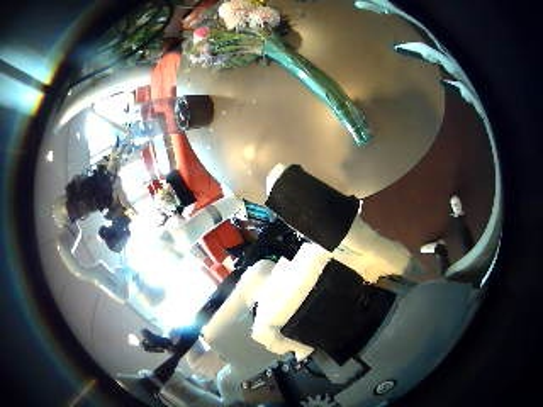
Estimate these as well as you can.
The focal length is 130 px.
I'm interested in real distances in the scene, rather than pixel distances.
### Can you estimate how far the point at column 299, row 144 is from the point at column 206, row 226?
42.8 centimeters

### Can you estimate how far the point at column 199, row 260 is from the point at column 184, row 224?
376.6 centimeters

### Can you estimate how far the point at column 350, row 161 is from the point at column 251, row 161?
25.6 centimeters

### Does the point at column 184, row 224 lie beyond 30 centimeters of the camera?
Yes

### camera to the point at column 340, row 172 distance pls
24.1 centimeters

### What's the distance from my viewpoint to the point at column 251, row 161?
36.3 centimeters

### what depth is the point at column 199, row 260 at
330.4 centimeters

